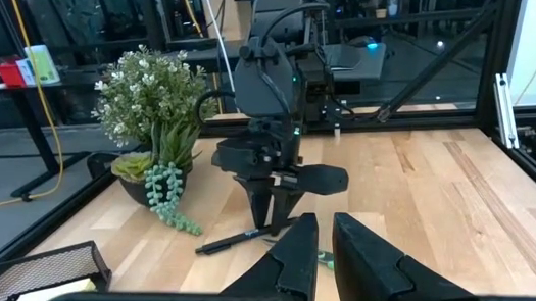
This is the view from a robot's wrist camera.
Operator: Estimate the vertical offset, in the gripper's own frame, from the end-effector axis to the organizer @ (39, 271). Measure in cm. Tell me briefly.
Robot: Shift 16.9 centimetres down.
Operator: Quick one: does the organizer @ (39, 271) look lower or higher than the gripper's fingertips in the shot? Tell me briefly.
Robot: In the shot, the organizer @ (39, 271) appears lower than the gripper's fingertips.
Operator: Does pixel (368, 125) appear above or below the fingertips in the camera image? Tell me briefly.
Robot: In the camera image, pixel (368, 125) is above the fingertips.
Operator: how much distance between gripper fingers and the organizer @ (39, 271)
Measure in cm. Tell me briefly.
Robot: It measures 39.2 centimetres.
